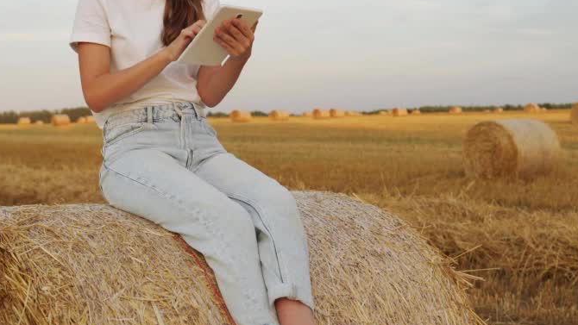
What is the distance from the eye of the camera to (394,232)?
354 centimetres

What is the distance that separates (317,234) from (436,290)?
0.55m

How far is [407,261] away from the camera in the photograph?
11.1 feet

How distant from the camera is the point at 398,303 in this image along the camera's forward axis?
319 cm

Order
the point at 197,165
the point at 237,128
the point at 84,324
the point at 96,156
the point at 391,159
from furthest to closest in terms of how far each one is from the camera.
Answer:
the point at 237,128 → the point at 96,156 → the point at 391,159 → the point at 197,165 → the point at 84,324

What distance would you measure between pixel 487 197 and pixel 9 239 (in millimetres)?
8412

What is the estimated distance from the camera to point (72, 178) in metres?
13.8

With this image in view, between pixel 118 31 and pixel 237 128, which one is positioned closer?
pixel 118 31

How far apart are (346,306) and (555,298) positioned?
3.20 meters

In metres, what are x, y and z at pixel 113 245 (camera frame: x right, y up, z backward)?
(-0.60, -0.28, -2.84)

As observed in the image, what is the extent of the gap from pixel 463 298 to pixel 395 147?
1531 centimetres

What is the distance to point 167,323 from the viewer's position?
2695mm

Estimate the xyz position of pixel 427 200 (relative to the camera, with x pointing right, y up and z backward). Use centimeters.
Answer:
(150, -41, -880)

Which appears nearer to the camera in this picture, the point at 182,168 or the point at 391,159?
the point at 182,168

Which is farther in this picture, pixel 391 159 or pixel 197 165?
pixel 391 159

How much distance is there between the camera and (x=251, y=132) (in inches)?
1054

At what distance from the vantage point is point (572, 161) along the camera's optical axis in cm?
1431

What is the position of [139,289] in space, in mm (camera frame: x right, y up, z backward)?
(-493, -418, -2733)

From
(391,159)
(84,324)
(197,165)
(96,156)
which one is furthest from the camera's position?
(96,156)

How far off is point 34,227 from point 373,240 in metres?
1.36

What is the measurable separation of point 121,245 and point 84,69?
73 cm

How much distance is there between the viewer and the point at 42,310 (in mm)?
2635

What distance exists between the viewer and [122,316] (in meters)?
2.64
